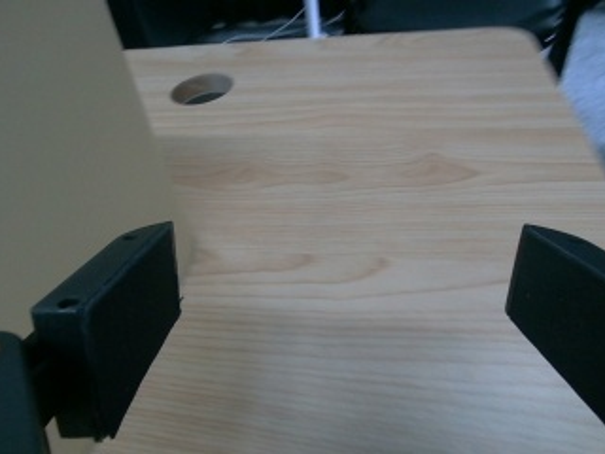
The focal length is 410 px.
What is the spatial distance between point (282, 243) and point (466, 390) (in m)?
0.10

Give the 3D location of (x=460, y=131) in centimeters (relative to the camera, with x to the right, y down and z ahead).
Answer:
(9.3, -5.6, 24.1)

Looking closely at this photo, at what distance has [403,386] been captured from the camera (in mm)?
143

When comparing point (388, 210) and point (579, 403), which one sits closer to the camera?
point (579, 403)

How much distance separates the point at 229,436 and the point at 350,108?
209 mm

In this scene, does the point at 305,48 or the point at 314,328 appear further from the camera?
the point at 305,48

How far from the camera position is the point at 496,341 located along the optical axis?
150mm

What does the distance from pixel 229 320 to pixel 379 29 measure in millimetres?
775

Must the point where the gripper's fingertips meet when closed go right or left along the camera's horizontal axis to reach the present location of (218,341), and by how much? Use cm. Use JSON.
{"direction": "left", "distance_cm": 4.2}

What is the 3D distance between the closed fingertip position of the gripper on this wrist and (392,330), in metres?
0.06

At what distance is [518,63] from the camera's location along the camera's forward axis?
289 millimetres

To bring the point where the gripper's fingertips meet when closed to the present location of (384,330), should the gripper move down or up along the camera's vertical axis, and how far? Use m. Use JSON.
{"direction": "down", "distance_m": 0.033}

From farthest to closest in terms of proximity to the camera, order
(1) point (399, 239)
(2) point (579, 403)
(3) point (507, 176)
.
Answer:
(3) point (507, 176), (1) point (399, 239), (2) point (579, 403)

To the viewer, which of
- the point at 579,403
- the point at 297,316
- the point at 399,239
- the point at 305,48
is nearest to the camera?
the point at 579,403

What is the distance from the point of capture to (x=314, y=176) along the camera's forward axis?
228 mm

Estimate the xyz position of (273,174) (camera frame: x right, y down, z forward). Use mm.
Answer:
(-17, -29, 233)

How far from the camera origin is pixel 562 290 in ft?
0.26

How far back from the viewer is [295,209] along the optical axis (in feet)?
0.70

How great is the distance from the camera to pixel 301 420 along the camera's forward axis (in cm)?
13.9

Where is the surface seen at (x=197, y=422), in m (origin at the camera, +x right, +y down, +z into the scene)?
(-0.036, 0.068, 0.142)

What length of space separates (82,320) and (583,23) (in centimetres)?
214.7

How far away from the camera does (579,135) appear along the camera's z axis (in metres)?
0.23

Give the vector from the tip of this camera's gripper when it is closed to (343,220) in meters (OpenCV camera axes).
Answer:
(0.011, -0.010, 0.090)

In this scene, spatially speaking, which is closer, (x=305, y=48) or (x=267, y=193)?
(x=267, y=193)

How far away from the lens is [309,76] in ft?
1.02

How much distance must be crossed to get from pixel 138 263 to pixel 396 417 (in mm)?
102
